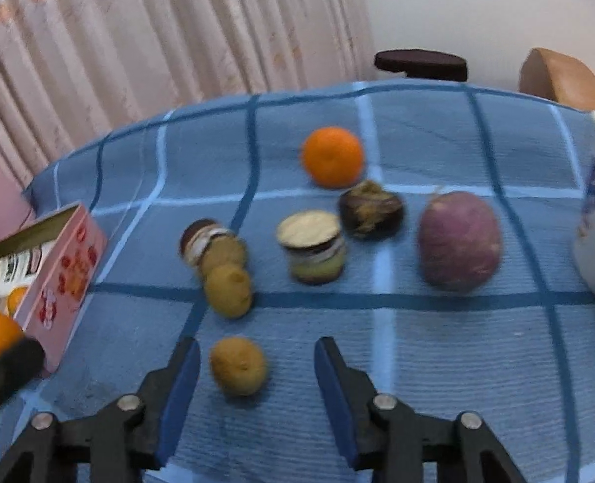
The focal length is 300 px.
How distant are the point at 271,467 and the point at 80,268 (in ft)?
0.685

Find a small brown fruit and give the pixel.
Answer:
[239,366]

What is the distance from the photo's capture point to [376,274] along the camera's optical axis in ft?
0.549

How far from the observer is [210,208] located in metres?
0.250

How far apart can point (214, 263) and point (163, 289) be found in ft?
0.178

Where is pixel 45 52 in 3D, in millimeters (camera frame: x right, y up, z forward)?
(-819, 702, 613)

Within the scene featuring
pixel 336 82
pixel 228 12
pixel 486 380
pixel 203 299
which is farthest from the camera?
pixel 336 82

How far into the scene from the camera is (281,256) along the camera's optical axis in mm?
192

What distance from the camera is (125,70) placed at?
91.3 centimetres

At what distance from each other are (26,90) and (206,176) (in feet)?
3.188

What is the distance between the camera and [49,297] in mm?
157

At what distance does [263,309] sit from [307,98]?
0.666 feet

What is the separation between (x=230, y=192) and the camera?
0.262m

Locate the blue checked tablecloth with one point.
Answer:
(461, 376)

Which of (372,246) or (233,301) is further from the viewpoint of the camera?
(372,246)

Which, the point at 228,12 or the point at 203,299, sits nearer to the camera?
the point at 203,299

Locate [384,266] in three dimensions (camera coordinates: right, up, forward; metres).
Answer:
(0.051, -0.014, 0.171)

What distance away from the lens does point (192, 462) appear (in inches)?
4.01

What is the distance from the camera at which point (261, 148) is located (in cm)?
27.0
